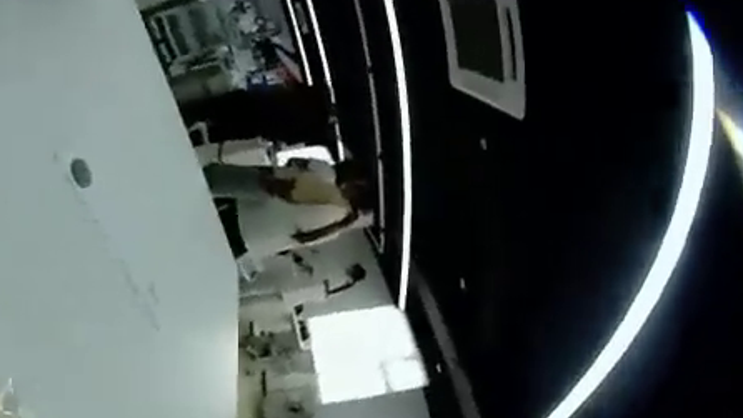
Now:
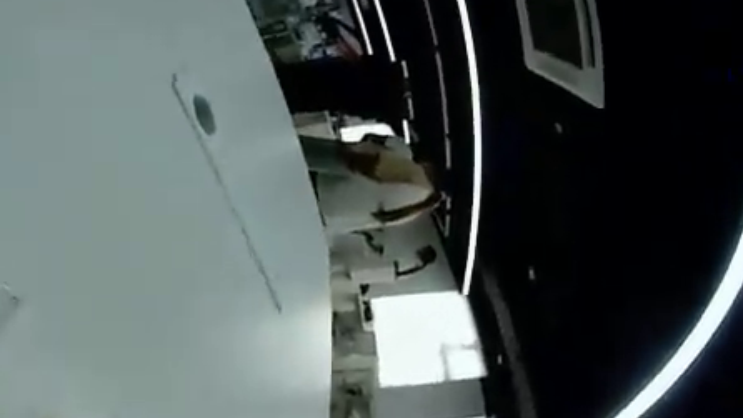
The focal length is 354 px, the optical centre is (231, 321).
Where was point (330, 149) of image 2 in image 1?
[252, 175]
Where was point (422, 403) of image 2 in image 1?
[365, 416]
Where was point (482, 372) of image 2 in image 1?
[423, 381]
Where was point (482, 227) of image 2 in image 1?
[414, 242]
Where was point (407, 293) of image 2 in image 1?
[342, 311]
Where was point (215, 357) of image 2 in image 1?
[82, 349]
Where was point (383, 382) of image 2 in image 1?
[325, 398]
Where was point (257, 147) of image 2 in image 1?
[140, 188]
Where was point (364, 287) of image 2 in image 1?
[298, 307]
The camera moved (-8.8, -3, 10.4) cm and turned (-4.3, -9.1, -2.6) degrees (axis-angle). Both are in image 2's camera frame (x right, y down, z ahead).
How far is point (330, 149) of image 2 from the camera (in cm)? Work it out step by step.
In image 1: (252, 175)
Lens distortion: too large to triangulate
Depth ≈ 175.2 cm
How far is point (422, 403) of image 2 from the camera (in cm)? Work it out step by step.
In image 1: (365, 416)
Lens distortion: too large to triangulate
Depth ≈ 449.6 cm
